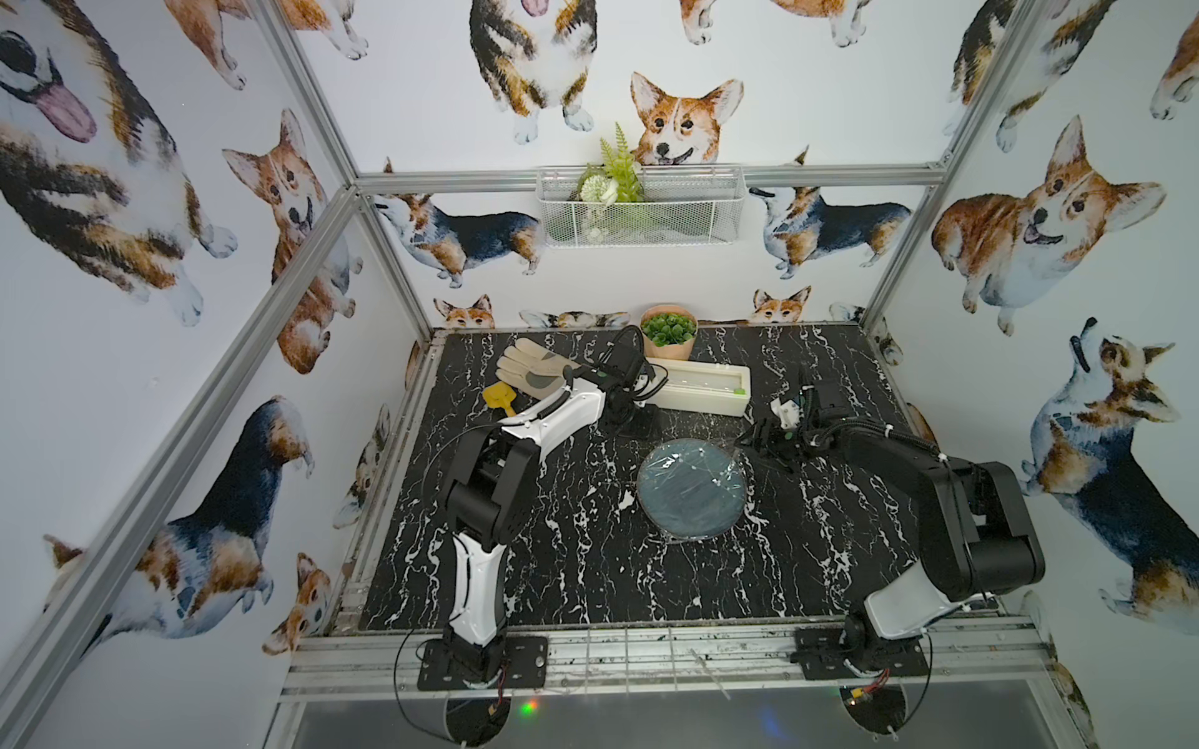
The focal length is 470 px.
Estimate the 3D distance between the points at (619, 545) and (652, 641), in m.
0.167
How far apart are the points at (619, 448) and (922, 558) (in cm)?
60.9
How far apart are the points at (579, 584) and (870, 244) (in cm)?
98.2
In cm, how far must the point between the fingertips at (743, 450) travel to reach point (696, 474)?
10.7
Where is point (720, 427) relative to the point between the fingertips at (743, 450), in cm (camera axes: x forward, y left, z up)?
11.0, 2.5, 3.4
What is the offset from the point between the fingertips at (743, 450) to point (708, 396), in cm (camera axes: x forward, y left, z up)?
8.1, 5.7, 10.6
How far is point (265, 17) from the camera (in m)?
0.713
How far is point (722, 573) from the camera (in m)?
0.847
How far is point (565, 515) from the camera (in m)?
0.916
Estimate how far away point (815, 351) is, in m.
1.194
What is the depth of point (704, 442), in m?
0.982
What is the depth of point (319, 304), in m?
0.839
